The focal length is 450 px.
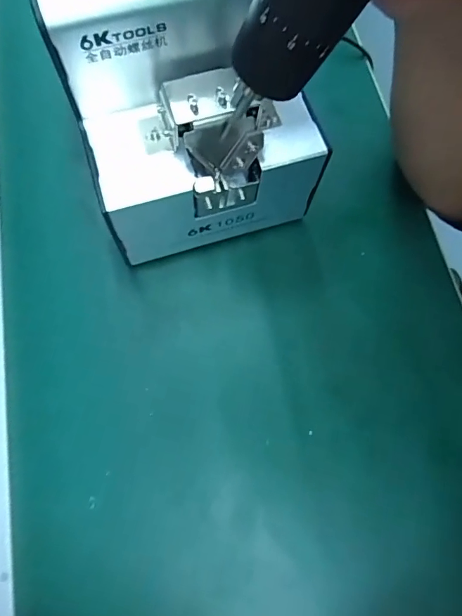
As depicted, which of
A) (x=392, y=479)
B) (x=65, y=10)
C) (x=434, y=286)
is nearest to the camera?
(x=65, y=10)

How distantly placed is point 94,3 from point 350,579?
1.016 ft

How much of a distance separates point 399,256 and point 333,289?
0.167 ft

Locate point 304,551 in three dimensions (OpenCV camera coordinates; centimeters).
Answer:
(4.1, 13.5, 26.2)

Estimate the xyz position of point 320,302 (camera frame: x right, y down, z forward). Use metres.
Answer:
(0.061, -0.005, 0.307)

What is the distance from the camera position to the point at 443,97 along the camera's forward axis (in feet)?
0.71

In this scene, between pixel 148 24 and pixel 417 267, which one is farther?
pixel 417 267

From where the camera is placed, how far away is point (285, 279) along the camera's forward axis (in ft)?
1.01

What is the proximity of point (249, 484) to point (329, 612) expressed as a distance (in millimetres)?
73

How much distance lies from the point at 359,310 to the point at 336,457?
95 millimetres

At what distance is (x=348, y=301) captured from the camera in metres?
0.31

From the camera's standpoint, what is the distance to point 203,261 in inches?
11.84

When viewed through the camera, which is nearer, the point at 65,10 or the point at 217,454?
the point at 65,10

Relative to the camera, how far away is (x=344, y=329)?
30.2cm

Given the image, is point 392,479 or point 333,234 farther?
point 333,234

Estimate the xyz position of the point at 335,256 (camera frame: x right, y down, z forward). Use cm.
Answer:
(7.3, -3.7, 31.1)

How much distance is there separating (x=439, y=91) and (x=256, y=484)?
23.8cm

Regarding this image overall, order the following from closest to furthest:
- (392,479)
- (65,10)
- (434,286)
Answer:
(65,10) → (392,479) → (434,286)

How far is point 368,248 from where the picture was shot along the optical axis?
0.31 m

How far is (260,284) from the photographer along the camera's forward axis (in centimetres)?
30.6

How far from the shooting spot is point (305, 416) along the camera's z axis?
0.29 metres

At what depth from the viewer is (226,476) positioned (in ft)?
0.92

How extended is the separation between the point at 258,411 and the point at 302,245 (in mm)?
115
